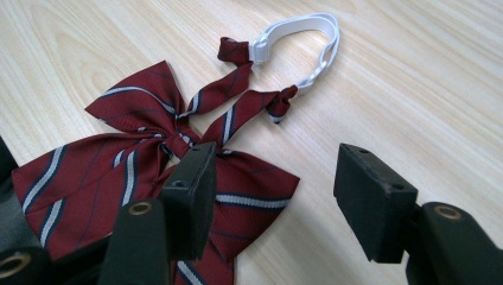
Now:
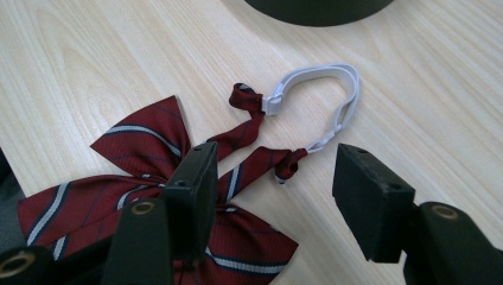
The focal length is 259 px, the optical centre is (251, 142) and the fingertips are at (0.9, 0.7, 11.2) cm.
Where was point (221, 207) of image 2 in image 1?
[218, 151]
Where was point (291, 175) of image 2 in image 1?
[284, 111]
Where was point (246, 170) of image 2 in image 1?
[238, 113]
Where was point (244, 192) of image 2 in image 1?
[240, 133]
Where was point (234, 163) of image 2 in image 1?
[226, 107]
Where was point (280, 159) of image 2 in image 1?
[271, 99]
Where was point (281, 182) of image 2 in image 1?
[276, 121]
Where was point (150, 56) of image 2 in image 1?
[139, 31]
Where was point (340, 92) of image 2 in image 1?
[322, 41]
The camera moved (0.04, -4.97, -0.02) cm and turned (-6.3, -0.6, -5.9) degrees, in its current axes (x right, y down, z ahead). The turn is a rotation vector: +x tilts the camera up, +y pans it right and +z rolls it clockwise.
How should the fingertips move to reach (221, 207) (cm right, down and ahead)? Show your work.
Match in image 1: (218, 151)
Lens distortion: small
With the camera's turn undone = (218, 151) rotated by (6.3, 0.6, 5.9) degrees = (221, 119)
Parallax in y = 119 - 207 = -88 px
Pixels from centre = 119 - 142 = -23 px
Depth = (focal length * move down - pixels from centre * move ahead) / parallax = (259 * (-4.97) - (-23) * (-0.02)) / (-88) = (-1287.23 - 0.46) / (-88) = -1287.69 / (-88) = 14.6 cm
Right of the camera = (x - centre x) * depth / focal length = (221 - 251) * 14.6 / 259 = -1.7 cm
Down from the camera = (y - centre y) * depth / focal length = (207 - 142) * 14.6 / 259 = 3.7 cm
From the fingertips = (right, down, depth) - fingertips = (-1.7, 3.7, 14.6) - (0.9, 0.7, 11.2) = (-2.6, 3.0, 3.4) cm
Between the fingers? no
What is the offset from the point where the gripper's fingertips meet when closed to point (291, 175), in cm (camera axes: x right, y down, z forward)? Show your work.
Match in image 1: (284, 111)
Lens distortion: small
With the camera's turn undone = (284, 111) rotated by (6.3, 0.6, 5.9) degrees = (292, 85)
Parallax in y = 85 - 175 = -90 px
Pixels from centre = 85 - 142 = -57 px
Depth = (focal length * move down - pixels from centre * move ahead) / parallax = (259 * (-4.97) - (-57) * (-0.02)) / (-90) = (-1287.23 - 1.14) / (-90) = -1288.37 / (-90) = 14.3 cm
Right of the camera = (x - centre x) * depth / focal length = (291 - 251) * 14.3 / 259 = 2.2 cm
Down from the camera = (y - centre y) * depth / focal length = (175 - 142) * 14.3 / 259 = 1.8 cm
From the fingertips = (right, down, depth) - fingertips = (2.2, 1.8, 14.3) - (0.9, 0.7, 11.2) = (1.3, 1.1, 3.1) cm
Between the fingers? no
